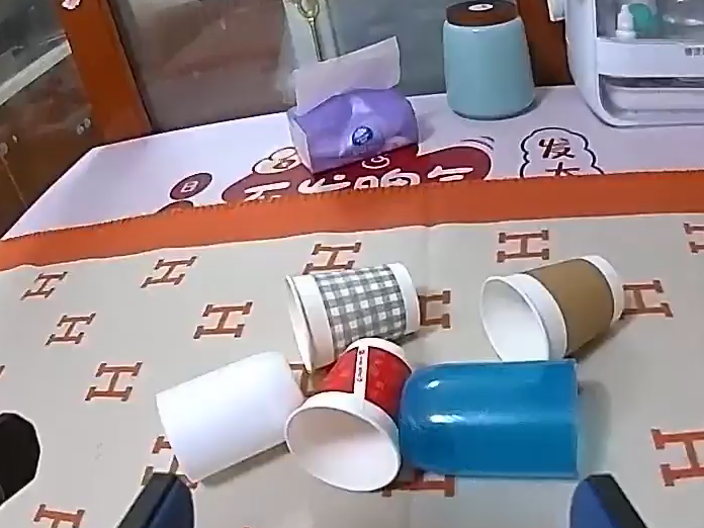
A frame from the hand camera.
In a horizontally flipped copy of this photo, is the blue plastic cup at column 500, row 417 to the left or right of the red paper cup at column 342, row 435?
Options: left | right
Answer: left
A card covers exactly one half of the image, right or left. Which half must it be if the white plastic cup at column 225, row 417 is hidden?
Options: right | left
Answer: left
